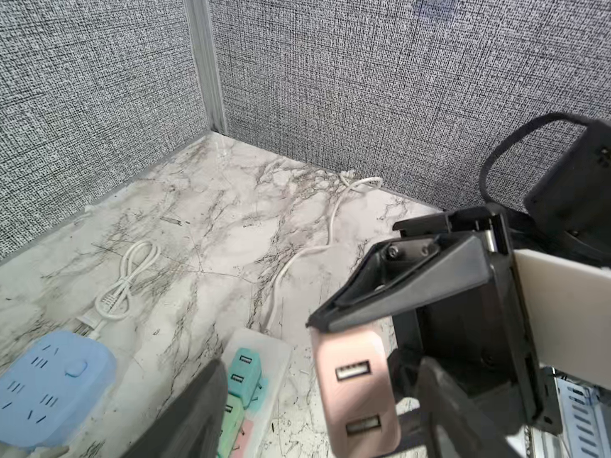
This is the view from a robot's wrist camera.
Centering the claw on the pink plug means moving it 0.5 in to the right and 0.3 in down.
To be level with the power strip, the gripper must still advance 6.7 in.
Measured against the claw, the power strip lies left.
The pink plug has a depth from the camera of 3.8 in.
